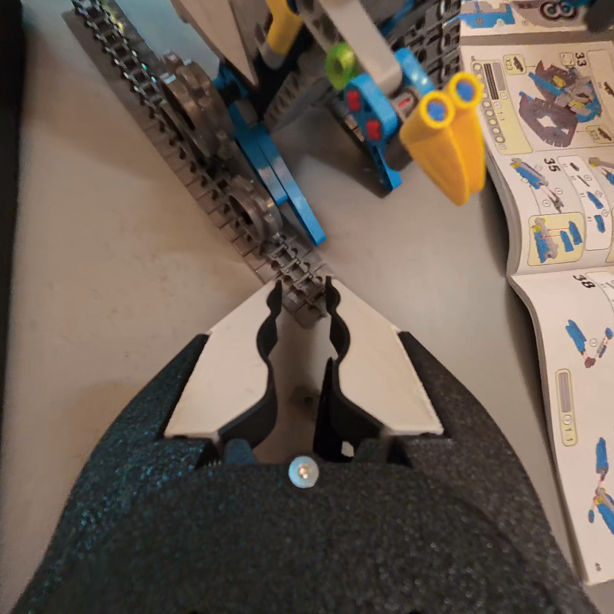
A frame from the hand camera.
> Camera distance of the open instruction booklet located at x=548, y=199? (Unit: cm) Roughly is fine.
Roughly 17 centimetres.
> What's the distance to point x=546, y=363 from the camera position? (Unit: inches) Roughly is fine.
Roughly 6 inches.
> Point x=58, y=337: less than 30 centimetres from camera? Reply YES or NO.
YES.
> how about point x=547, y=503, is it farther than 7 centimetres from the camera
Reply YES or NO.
YES.
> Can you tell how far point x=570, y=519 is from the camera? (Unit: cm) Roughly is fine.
Roughly 15 centimetres.
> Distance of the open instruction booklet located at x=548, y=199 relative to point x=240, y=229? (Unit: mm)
Roughly 200 millimetres.
